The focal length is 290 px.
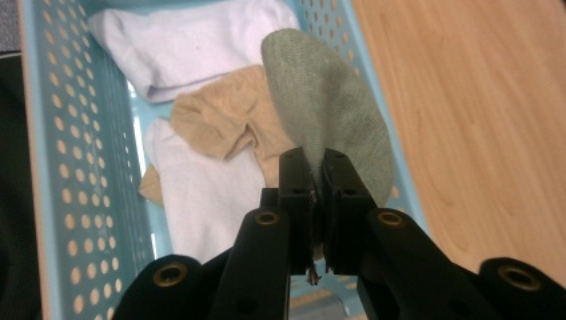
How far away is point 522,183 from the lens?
0.297 m

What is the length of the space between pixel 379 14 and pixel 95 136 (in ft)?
0.994

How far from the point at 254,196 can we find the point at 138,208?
0.094m

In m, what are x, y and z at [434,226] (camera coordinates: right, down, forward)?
(0.143, 0.062, 0.271)

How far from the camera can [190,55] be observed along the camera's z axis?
0.257 meters

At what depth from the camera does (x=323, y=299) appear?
0.552 feet

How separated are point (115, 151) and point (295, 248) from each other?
213 mm

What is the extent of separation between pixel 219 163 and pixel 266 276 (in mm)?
183

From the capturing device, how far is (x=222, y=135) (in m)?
0.232

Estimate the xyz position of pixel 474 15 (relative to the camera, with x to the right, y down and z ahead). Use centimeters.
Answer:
(22.6, -17.0, 33.9)

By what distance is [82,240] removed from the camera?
171mm

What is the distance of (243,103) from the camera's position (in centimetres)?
24.9

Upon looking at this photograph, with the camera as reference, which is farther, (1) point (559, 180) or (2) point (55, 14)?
(1) point (559, 180)

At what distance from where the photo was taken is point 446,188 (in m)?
0.281

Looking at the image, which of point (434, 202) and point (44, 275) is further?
point (434, 202)

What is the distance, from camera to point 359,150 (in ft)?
0.460

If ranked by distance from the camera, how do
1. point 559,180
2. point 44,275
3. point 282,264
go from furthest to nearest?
point 559,180, point 44,275, point 282,264

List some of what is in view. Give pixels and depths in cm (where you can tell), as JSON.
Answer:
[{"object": "green sock", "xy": [327, 108]}, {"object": "blue basket", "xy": [59, 166], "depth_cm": 16.6}]
